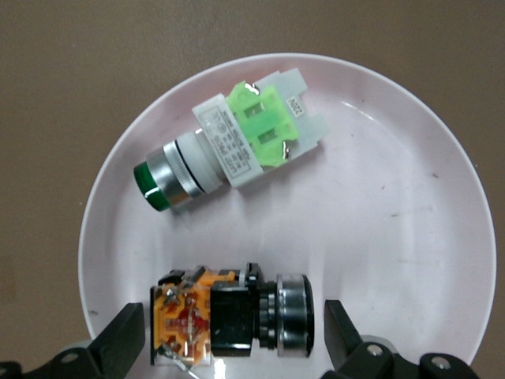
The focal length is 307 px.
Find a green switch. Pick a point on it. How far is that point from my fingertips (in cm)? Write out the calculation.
Where the fingertips would meet: at (235, 308), depth ≈ 16.4 cm
Green switch: at (233, 145), depth ≈ 12.3 cm
Ahead = object depth - fingertip depth = 12.3 - 16.4 = -4.1 cm
Right of the fingertips ≈ 0.2 cm
Down from the fingertips ≈ -8.1 cm
Total distance = sqrt(ahead^2 + right^2 + down^2) = sqrt((-4.1)^2 + 0.2^2 + (-8.1)^2) = 9.1 cm
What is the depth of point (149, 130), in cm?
13.6
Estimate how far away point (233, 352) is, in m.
0.122
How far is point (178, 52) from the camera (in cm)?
15.0
